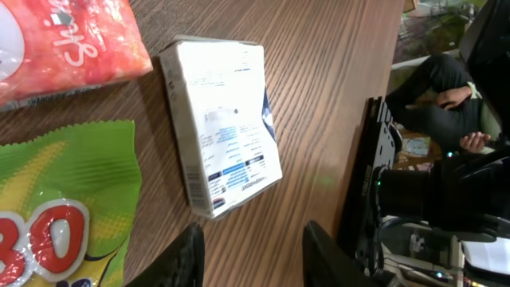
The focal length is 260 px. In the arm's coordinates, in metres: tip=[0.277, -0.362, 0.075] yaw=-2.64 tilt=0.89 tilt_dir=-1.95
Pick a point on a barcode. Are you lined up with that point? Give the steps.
Barcode: at (199, 200)
Where the gripper would land if lowered vertically: (153, 204)
Error right in the image ≈ 0.026 m
Error up in the image ≈ 0.002 m
Image right, in the arm's axes = (cos(yaw), sin(yaw)) = (cos(-2.64), sin(-2.64)) = (-0.877, -0.481)
Image up, in the arm's axes = (-sin(yaw), cos(yaw)) = (0.481, -0.877)
Move = error right × image right + error up × image up = 0.026 × (-0.877, -0.481) + 0.002 × (0.481, -0.877) = (-0.022, -0.014) m
Goal = tip + move = (0.277, -0.362) + (-0.022, -0.014) = (0.255, -0.376) m
Distance to move = √((-0.022)² + (-0.014)²) = 0.026 m
Lined up (within 0.02 m)? 0.026 ≥ 0.02, so no
